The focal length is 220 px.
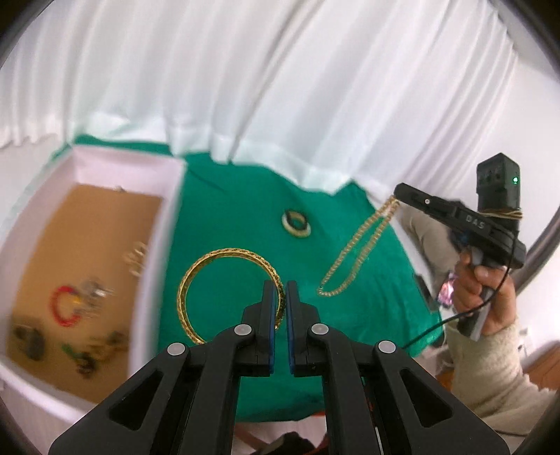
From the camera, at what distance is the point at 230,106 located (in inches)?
21.11

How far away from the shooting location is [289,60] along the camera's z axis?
45.1 centimetres

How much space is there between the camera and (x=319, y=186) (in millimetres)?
753

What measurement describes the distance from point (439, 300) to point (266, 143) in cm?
81.9

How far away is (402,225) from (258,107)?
78.7 centimetres

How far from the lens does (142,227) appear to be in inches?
14.30

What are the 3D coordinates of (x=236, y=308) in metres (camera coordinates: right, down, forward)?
(-0.069, 0.126, 0.342)

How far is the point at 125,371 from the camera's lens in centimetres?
19.1

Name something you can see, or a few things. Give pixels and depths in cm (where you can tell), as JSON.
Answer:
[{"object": "chain", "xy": [353, 255]}, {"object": "brown floor", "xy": [70, 265]}, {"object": "red bracelet", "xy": [63, 306]}, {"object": "white box", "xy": [158, 225]}, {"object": "green cloth", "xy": [245, 210], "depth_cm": 52.7}, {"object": "large gold bangle", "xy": [195, 279]}]

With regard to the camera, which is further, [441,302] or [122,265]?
[441,302]

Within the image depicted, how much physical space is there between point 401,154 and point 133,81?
3.511ft

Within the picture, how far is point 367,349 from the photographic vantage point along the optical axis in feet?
0.203

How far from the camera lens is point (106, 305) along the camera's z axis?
238 mm

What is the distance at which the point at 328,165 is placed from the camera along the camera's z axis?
707mm

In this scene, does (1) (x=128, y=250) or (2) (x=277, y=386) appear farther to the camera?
(1) (x=128, y=250)

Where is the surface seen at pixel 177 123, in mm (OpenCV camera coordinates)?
(-294, -322, 525)

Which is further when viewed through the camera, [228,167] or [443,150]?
[443,150]

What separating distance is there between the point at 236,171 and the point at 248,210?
0.573 feet
